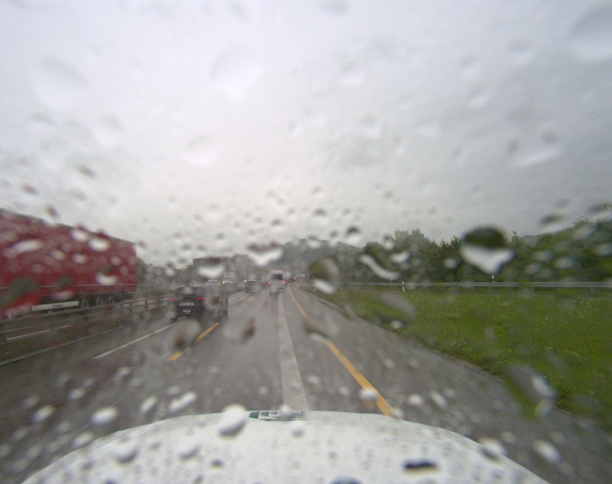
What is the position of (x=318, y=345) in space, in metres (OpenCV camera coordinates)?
(0.27, 2.36, 8.03)

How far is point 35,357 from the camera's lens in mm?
6447

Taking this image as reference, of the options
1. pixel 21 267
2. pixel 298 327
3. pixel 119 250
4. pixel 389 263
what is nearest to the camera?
pixel 298 327

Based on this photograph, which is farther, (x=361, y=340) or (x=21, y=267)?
(x=21, y=267)

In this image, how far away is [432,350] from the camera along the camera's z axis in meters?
7.60

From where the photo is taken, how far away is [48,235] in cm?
1327

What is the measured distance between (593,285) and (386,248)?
35.0m

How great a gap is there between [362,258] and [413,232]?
1553cm

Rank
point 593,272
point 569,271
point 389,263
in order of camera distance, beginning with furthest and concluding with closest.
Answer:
point 389,263 > point 569,271 > point 593,272

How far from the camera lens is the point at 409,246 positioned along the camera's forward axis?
51.5 m

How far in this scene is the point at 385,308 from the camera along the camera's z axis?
17.7m

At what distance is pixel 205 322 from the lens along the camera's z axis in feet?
39.1

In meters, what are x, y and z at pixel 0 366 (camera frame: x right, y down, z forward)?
(-5.52, 2.20, 5.69)

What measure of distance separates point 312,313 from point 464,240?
29.8 meters

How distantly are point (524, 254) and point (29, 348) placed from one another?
125ft

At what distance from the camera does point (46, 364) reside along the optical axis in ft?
24.1

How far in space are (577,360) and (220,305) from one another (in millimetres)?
9593

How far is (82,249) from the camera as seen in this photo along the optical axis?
51.2 ft

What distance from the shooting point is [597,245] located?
27043 millimetres

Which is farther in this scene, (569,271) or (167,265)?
(569,271)

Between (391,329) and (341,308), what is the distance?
7701mm

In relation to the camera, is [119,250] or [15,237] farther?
[119,250]

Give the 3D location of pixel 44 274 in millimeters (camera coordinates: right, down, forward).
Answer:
(-10161, 1244, 12703)
